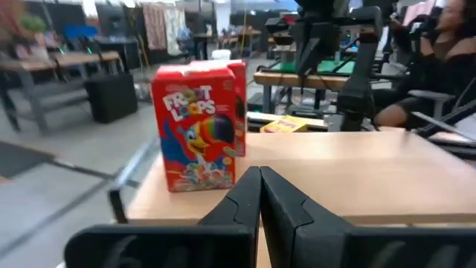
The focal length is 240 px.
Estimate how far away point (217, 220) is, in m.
0.06
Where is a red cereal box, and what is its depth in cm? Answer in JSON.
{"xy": [192, 89], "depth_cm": 21.0}
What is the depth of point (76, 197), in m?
1.77
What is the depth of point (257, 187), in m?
0.08
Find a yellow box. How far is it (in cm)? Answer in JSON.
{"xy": [290, 123], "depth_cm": 74.6}
